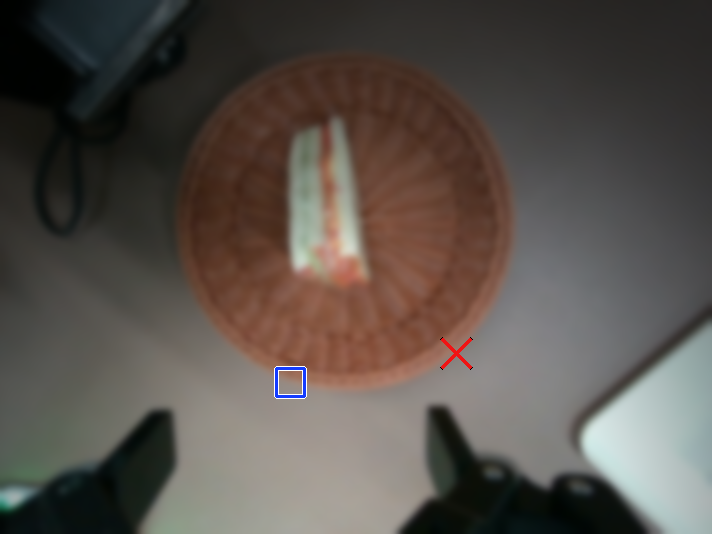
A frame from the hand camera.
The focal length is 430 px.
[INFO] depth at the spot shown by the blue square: 46.5 cm
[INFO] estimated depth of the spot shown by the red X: 45.0 cm
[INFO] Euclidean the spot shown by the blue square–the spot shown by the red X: 17.9 cm
